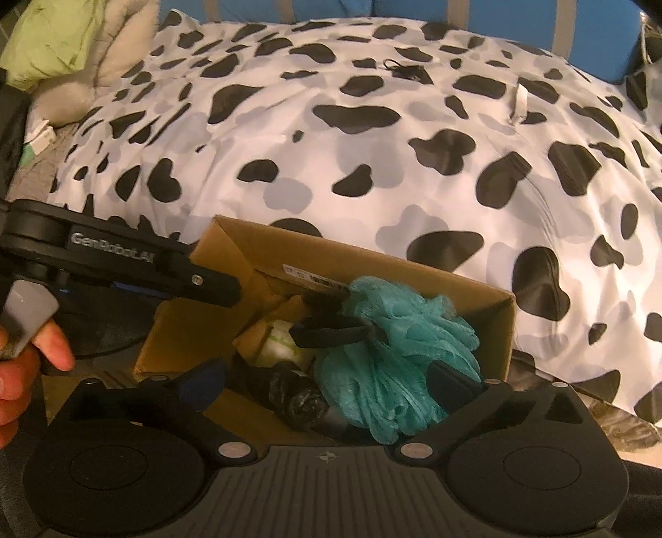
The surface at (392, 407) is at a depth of 6.8 in.
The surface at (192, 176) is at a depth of 12.6 in.
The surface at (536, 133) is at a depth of 10.5 in.
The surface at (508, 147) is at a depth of 10.3 in.
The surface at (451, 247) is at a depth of 9.7 in.
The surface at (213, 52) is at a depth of 20.9 in.
